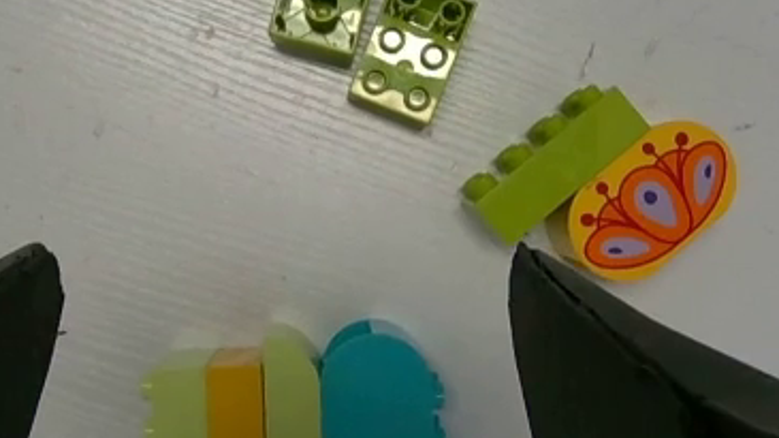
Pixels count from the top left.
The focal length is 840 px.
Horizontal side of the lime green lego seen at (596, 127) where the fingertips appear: left
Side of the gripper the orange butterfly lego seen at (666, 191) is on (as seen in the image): right
